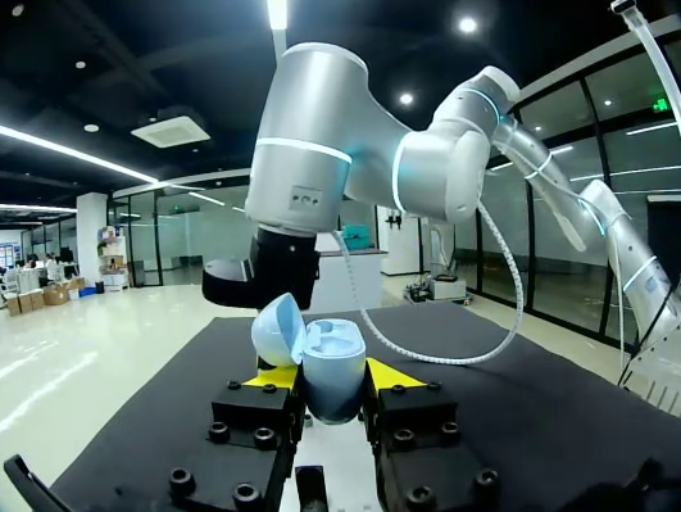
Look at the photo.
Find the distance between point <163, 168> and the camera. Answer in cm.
It's about 443.4 centimeters away.
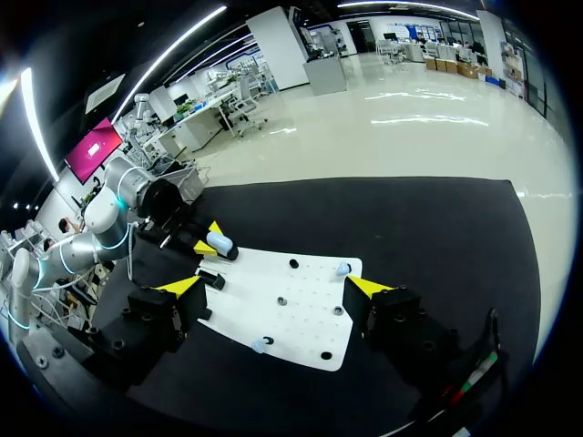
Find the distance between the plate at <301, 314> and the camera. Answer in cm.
It's about 23.1 centimeters away.
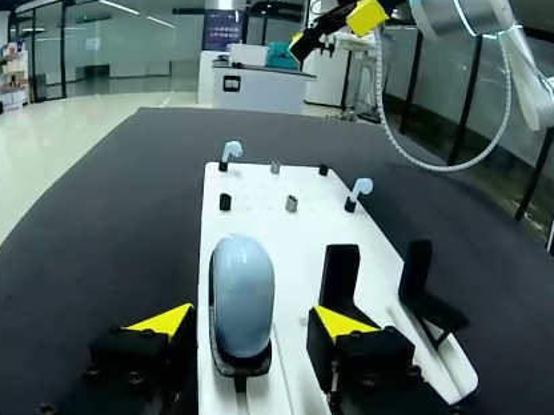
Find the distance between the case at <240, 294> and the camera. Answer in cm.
It's about 9.9 centimeters away.
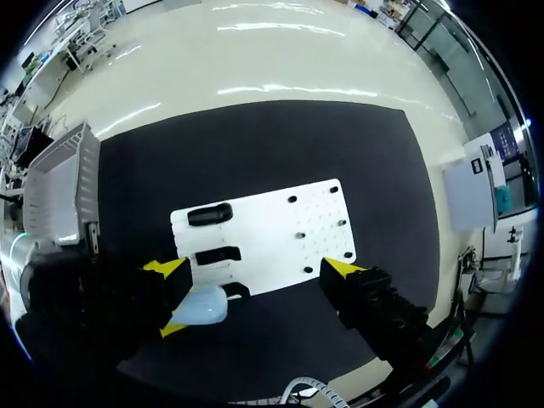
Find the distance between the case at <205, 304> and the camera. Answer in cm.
It's about 9.5 centimeters away.
